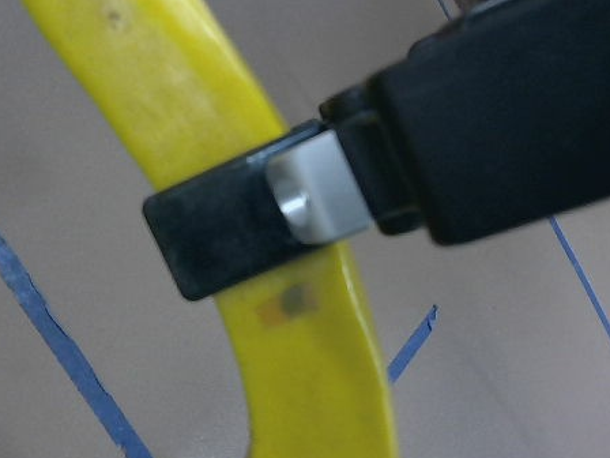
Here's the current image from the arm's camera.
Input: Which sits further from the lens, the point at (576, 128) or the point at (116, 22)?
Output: point at (116, 22)
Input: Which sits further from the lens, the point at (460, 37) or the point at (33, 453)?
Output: point at (33, 453)
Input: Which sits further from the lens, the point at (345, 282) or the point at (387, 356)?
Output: point at (387, 356)
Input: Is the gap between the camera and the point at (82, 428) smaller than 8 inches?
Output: No.
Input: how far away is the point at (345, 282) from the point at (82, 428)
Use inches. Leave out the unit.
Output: 7.6
